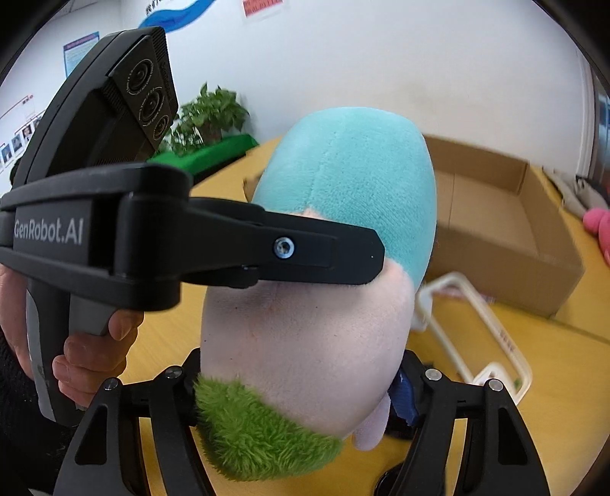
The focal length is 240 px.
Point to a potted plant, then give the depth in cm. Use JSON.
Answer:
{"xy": [210, 115], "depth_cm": 92.7}

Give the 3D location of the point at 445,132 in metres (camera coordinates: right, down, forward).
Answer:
(0.551, -0.504, 0.674)

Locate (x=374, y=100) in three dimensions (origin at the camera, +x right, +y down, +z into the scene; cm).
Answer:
(28.5, -65.2, 74.0)

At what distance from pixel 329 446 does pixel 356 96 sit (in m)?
1.045

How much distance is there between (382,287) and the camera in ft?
0.259

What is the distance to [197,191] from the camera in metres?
0.556

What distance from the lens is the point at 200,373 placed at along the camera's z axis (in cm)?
7.8

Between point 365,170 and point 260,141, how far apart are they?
128.8cm

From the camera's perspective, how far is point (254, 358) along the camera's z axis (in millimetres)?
73

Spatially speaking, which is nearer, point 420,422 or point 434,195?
point 420,422

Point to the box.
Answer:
[507, 252]

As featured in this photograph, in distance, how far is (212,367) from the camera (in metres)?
0.076

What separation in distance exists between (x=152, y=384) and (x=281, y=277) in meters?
0.065

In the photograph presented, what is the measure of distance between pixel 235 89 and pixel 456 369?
1419 millimetres

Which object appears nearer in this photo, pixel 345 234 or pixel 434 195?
pixel 345 234

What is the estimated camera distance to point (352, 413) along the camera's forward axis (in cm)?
7.3

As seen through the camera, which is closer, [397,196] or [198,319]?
[397,196]

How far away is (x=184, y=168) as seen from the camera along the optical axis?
92.2 centimetres

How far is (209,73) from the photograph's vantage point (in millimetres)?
953
